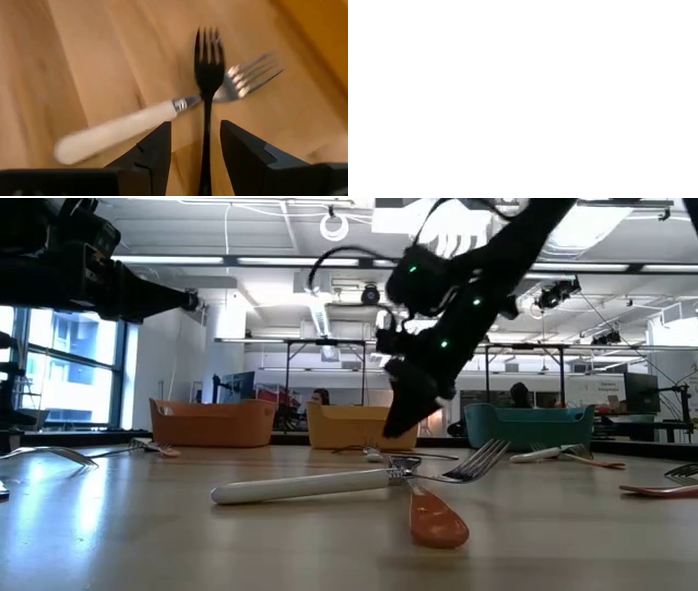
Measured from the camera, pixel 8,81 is 14.0 cm away.
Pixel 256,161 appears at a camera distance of 6.4 cm.
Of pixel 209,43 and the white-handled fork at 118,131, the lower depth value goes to the white-handled fork at 118,131.
